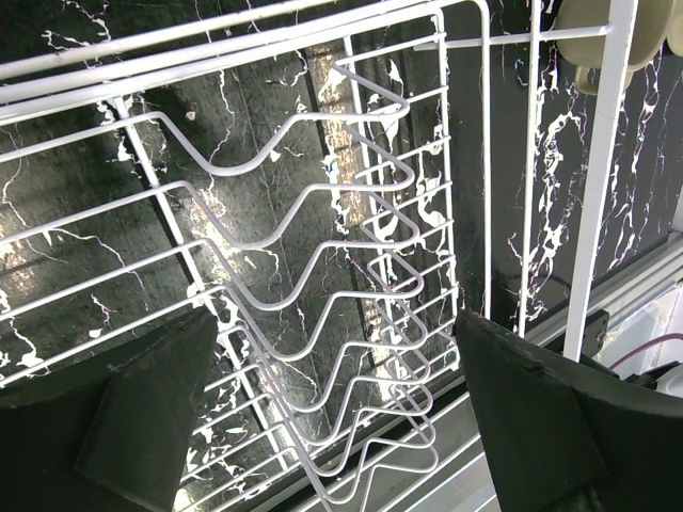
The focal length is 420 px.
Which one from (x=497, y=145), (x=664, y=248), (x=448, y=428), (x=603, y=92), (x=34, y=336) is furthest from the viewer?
(x=664, y=248)

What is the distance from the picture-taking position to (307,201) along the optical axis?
10.07 inches

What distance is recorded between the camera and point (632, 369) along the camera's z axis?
2.165 ft

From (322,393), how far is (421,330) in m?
0.099

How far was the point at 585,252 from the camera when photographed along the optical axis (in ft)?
0.730

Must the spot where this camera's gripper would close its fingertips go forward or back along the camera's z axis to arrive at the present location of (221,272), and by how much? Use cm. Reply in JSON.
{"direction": "forward", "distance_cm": 9.6}

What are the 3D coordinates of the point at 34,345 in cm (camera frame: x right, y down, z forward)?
(-15.6, 4.3, 20.8)

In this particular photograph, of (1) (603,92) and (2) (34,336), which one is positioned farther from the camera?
(2) (34,336)

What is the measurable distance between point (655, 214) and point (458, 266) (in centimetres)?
33.2

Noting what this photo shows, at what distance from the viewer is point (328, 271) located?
28.4 centimetres

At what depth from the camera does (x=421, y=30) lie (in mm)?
250

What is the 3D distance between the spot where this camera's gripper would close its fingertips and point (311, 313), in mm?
144

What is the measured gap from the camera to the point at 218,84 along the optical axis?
205mm

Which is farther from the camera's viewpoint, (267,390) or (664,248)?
(664,248)

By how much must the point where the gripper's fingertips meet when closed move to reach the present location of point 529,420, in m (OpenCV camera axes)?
(0.043, 0.016, -0.058)

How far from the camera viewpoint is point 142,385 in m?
0.091

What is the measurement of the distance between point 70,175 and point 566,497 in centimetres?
21.7

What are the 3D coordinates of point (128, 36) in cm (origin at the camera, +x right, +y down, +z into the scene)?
(-9.4, -9.7, 18.0)

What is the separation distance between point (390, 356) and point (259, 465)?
13.4cm

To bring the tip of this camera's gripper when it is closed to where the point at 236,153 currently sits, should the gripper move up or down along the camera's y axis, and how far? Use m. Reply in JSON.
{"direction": "up", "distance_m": 0.077}

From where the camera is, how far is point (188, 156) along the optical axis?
21.1 centimetres

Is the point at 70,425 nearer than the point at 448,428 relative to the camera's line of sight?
Yes

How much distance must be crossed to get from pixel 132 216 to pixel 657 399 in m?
0.217

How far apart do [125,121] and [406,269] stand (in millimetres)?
211

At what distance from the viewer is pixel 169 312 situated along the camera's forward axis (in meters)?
0.238

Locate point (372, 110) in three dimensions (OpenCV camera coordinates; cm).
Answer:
(1.8, -9.2, 25.4)

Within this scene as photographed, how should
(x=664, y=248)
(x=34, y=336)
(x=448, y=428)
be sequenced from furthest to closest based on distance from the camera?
(x=664, y=248), (x=448, y=428), (x=34, y=336)
